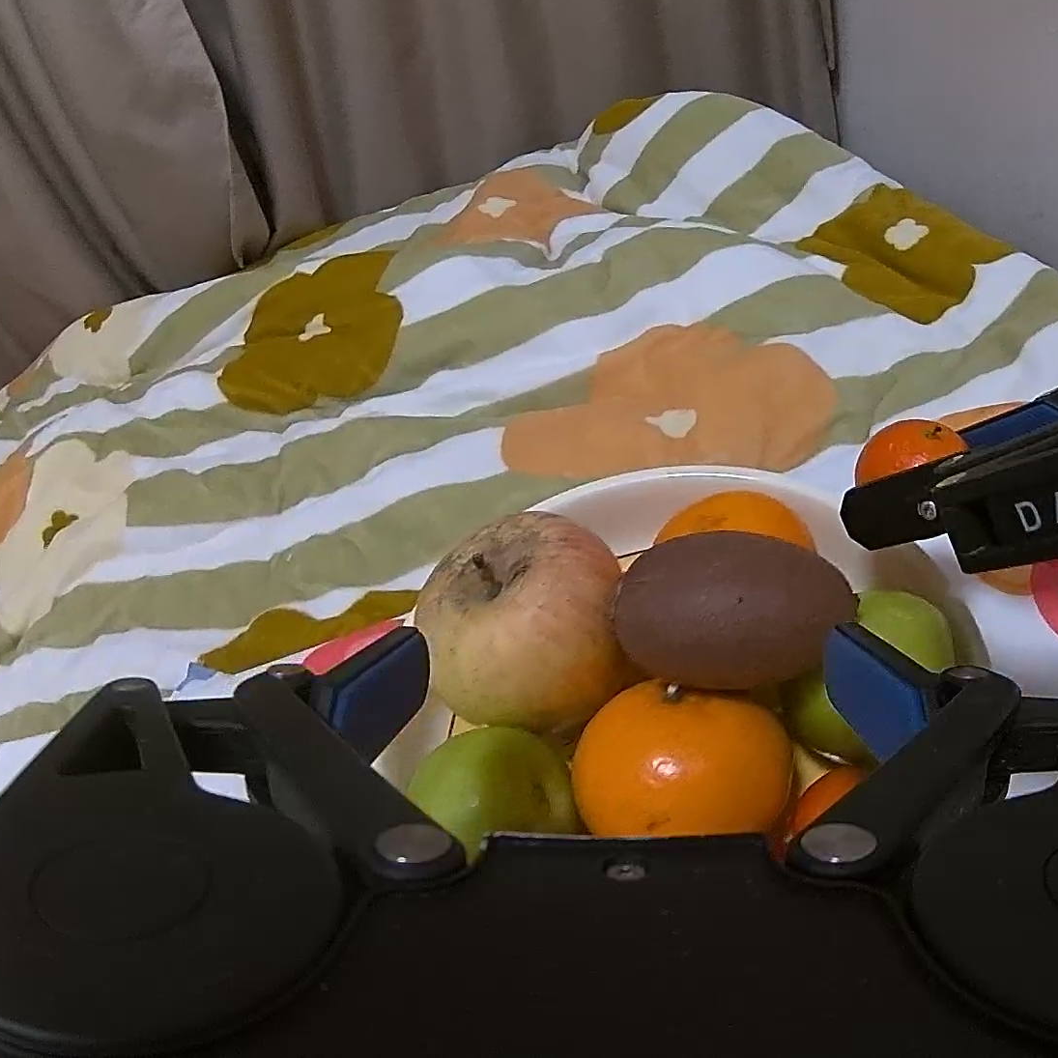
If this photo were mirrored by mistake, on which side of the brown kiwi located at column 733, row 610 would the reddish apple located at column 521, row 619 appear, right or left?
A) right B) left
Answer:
A
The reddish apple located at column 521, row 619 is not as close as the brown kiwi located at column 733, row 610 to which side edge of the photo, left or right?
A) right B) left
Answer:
A
